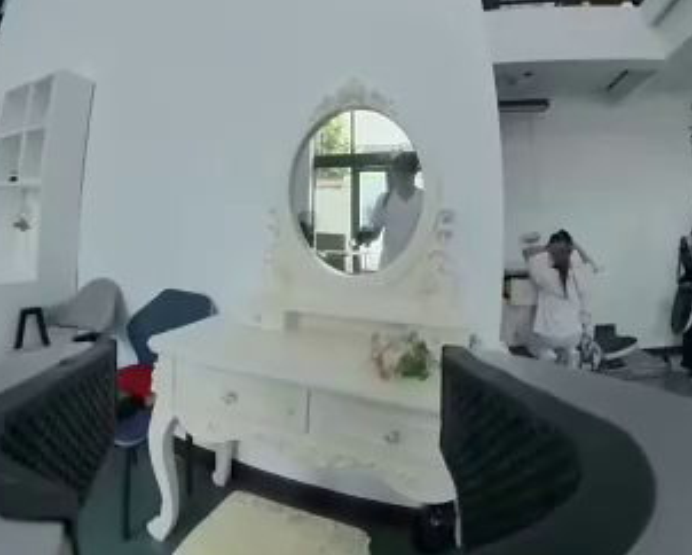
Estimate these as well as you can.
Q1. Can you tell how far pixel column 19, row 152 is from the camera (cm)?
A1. It's about 141.0 cm away.

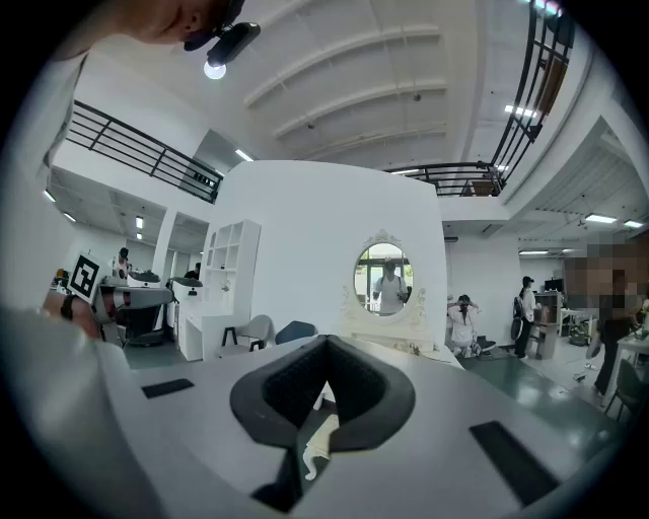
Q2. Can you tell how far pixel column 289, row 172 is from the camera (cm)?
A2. It's about 191.0 cm away.

